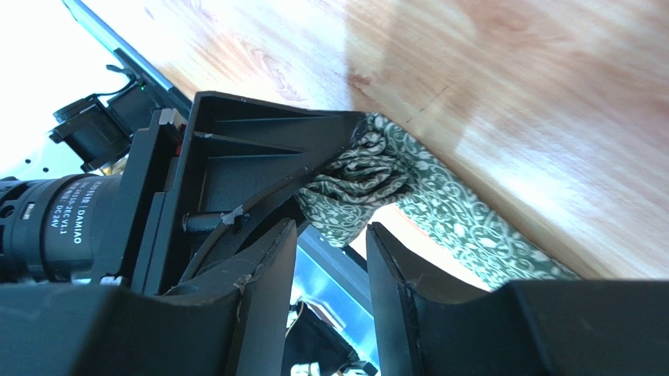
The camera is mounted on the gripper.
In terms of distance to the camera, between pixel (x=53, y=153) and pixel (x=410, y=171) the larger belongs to pixel (x=53, y=153).
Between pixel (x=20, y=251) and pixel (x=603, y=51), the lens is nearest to pixel (x=603, y=51).
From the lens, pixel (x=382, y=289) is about 9.3 cm away.
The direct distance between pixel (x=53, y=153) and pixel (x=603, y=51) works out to 51.5 cm.
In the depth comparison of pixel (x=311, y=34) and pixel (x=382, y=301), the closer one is pixel (x=382, y=301).
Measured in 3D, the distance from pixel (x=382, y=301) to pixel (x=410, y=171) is 8.8 cm.
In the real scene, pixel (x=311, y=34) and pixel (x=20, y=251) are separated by 15.6 cm, point to point.
